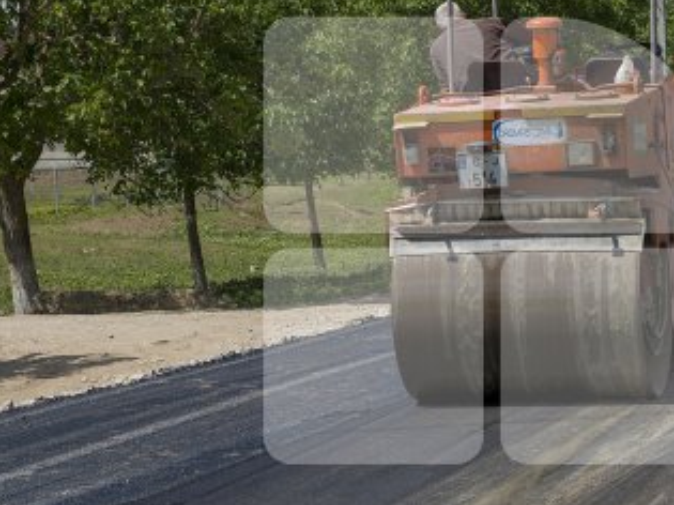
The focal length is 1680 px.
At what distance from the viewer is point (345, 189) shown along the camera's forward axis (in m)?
48.8

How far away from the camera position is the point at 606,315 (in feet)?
33.3

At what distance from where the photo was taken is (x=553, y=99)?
33.9ft

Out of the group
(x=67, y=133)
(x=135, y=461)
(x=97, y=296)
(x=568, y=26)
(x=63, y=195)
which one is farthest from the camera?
(x=63, y=195)

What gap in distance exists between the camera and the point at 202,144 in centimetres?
2335

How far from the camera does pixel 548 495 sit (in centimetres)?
817

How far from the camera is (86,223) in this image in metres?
45.7

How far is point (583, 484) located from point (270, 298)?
635 inches

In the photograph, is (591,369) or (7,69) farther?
(7,69)

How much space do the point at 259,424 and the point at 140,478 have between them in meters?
1.71

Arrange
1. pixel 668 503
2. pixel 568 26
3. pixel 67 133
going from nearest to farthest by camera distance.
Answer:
1. pixel 668 503
2. pixel 568 26
3. pixel 67 133

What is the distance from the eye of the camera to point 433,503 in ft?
26.8

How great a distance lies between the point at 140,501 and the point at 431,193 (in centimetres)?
306

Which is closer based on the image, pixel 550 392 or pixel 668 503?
pixel 668 503

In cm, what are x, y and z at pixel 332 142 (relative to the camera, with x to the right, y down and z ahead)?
(-6, -174, 2662)

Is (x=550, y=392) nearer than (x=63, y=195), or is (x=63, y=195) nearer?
(x=550, y=392)

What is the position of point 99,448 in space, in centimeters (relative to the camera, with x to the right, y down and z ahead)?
(-146, 121, 1055)

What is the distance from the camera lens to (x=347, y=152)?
2703 cm

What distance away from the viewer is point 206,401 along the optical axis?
40.3ft

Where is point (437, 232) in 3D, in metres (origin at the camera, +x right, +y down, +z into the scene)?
(0.63, -0.13, 10.49)

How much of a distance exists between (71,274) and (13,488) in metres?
21.4

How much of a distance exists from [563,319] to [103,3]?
40.5ft

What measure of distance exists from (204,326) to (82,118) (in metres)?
3.13
